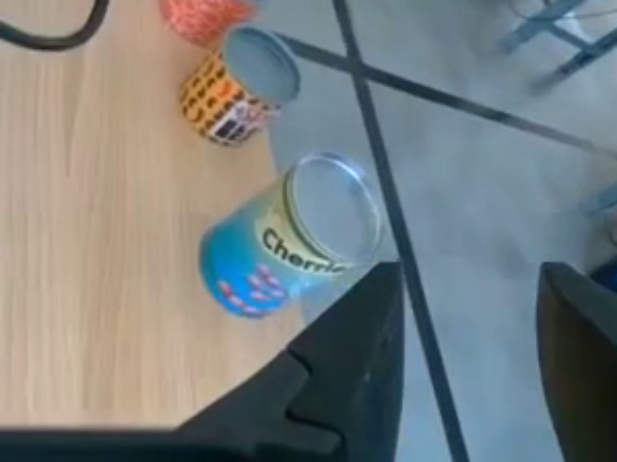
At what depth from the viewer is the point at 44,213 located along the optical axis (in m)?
0.374

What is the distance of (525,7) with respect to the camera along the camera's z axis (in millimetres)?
3511

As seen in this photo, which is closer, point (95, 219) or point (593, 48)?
point (95, 219)

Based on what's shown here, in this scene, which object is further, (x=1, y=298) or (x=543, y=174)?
(x=543, y=174)

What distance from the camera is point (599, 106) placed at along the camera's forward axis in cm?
383.2

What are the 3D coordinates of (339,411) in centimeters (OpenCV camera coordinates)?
(0.3, 1.6, 6.2)

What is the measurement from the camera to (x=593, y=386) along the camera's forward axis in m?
0.077

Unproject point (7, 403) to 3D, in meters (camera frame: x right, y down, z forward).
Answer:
(-0.135, 0.078, 0.327)

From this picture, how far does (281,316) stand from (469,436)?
67.58 inches

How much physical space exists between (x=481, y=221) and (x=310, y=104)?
843 mm

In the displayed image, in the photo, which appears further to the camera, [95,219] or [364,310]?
[95,219]

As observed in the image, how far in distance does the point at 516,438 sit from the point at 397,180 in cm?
93.9

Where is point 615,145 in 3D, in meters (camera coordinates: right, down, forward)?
(1.848, -0.510, 3.749)

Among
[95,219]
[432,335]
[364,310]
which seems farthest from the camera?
[432,335]

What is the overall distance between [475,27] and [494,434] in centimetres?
204.2

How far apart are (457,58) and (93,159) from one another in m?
2.776

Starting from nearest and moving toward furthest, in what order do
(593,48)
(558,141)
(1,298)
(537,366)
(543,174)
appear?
(1,298), (537,366), (543,174), (558,141), (593,48)

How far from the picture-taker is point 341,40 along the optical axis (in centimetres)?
243.3

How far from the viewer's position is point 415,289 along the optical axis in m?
2.110

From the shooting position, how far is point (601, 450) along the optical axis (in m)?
0.075

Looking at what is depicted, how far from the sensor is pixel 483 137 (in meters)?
2.797

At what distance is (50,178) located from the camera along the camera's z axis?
1.259 feet
